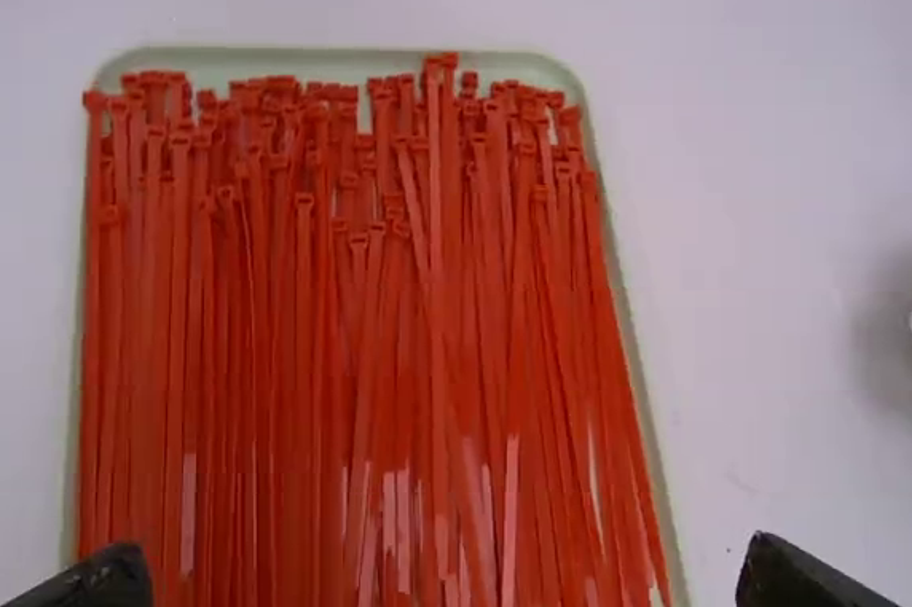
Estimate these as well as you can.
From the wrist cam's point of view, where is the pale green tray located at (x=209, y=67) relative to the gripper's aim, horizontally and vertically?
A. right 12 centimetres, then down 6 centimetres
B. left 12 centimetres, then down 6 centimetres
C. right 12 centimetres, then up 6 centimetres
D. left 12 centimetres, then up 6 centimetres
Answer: D.
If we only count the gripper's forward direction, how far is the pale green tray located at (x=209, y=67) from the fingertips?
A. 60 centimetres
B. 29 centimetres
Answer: B.
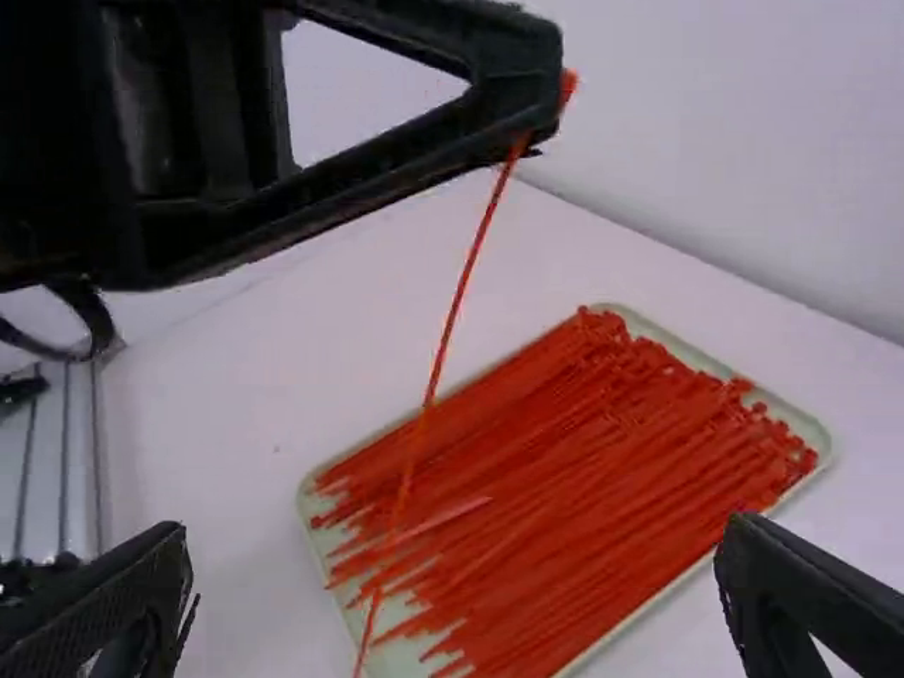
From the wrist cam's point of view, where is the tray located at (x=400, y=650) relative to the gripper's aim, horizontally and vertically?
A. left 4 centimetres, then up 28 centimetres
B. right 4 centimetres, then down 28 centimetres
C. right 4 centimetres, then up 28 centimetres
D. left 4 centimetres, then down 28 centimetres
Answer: D.
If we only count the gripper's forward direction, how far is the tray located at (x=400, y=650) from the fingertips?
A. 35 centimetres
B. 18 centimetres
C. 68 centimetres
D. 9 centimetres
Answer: B.
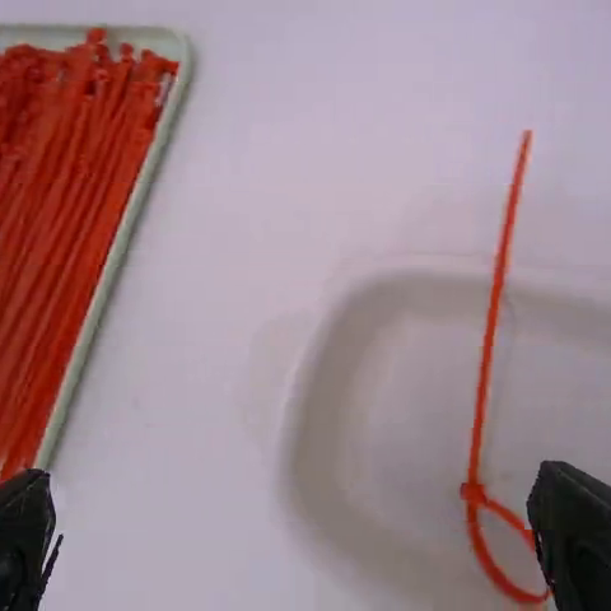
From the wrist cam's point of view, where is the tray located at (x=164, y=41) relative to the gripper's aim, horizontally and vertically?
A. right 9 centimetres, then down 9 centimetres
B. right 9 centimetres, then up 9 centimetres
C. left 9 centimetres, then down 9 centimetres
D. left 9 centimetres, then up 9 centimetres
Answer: D.
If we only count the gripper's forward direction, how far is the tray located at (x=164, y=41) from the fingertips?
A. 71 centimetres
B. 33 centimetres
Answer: B.
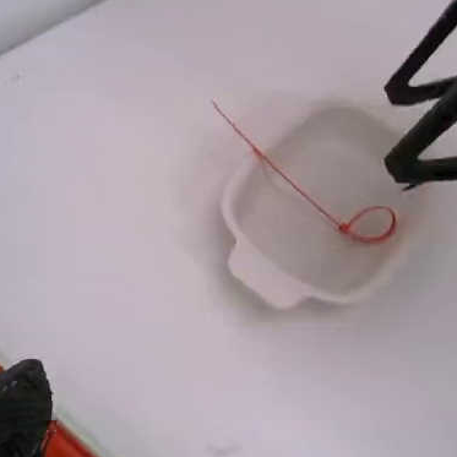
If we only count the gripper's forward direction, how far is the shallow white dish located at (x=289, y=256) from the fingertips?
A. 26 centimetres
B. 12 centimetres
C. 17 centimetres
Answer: A.
